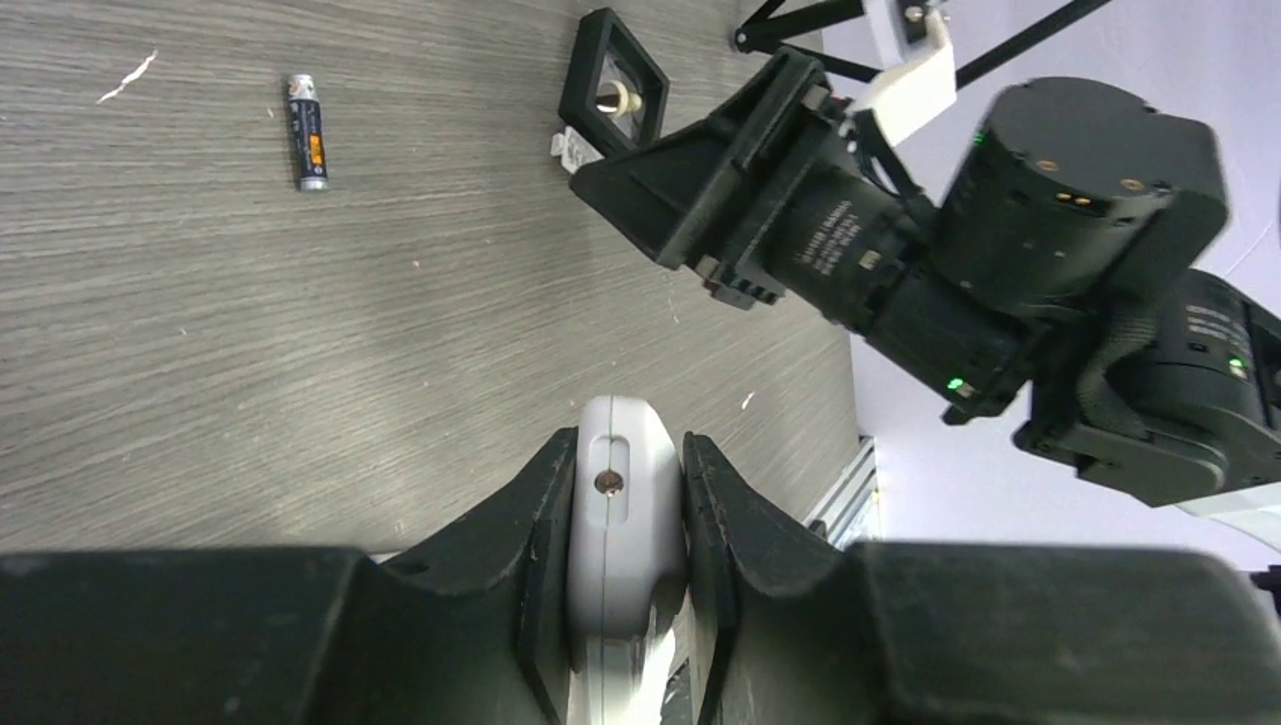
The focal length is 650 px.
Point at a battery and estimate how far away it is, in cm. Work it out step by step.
Position in the image: (304, 106)
Opposite edges: (300, 74), (314, 189)
Apparent size = √((314 − 300)² + (189 − 74)²) = 116 px
Actual size ≈ 4.2 cm
Depth = focal length × actual size ÷ apparent size = 650 × 4.2 ÷ 116 = 23.5 cm
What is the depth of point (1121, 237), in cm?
18.8
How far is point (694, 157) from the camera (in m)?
0.279
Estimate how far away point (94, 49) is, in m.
0.195
